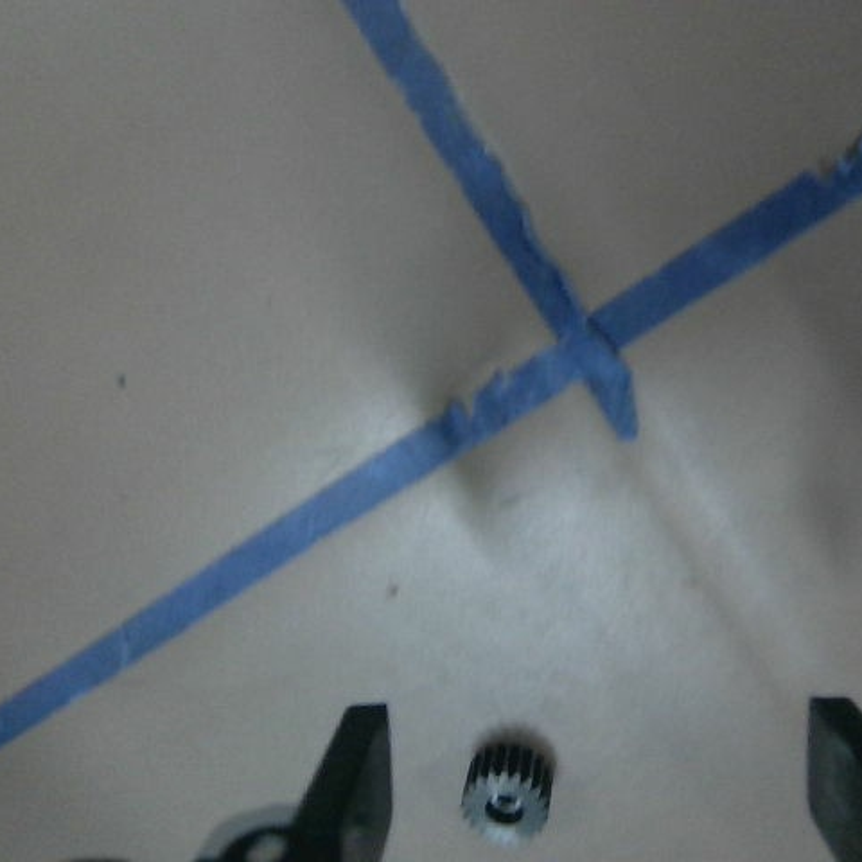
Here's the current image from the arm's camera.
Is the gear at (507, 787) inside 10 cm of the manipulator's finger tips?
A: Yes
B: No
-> A
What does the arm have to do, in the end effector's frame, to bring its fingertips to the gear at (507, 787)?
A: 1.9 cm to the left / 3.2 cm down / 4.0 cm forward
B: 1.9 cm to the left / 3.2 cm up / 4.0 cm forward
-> A
